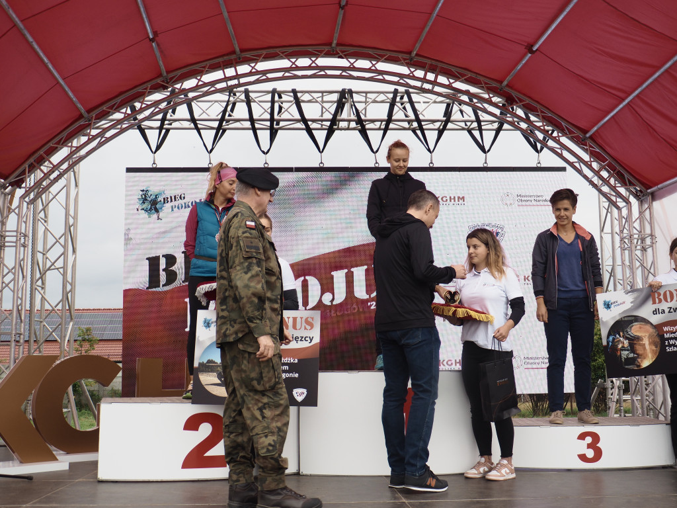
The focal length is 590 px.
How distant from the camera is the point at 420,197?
3236 mm

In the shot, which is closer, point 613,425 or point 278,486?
point 278,486

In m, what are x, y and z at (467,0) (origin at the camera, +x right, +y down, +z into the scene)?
(0.99, -1.95, 4.52)

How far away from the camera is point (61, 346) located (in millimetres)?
6145

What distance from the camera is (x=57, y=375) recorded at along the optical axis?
4309 mm

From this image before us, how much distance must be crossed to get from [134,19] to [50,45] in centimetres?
64

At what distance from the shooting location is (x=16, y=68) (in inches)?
170

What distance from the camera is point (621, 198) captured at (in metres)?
5.72

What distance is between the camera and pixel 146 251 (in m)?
7.63

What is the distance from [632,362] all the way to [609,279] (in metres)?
3.58

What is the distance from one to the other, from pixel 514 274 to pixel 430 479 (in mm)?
1276

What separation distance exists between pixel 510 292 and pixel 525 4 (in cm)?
234

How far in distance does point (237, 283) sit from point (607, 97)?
3852mm

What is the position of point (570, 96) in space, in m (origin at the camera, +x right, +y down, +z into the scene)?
(2.03, -1.38, 5.17)

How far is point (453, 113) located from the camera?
314 inches

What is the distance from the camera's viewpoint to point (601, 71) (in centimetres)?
470

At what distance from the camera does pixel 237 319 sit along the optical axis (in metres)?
2.62

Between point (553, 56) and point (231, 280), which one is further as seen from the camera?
point (553, 56)

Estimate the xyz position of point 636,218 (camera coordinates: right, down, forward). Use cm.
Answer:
(291, -35, 575)

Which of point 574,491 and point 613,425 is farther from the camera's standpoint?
point 613,425

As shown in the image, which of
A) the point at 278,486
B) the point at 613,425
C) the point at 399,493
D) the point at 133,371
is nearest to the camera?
the point at 278,486

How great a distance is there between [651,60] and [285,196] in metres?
4.64

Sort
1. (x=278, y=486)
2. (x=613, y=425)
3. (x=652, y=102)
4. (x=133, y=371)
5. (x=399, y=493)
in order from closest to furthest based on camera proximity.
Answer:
(x=278, y=486) → (x=399, y=493) → (x=613, y=425) → (x=652, y=102) → (x=133, y=371)
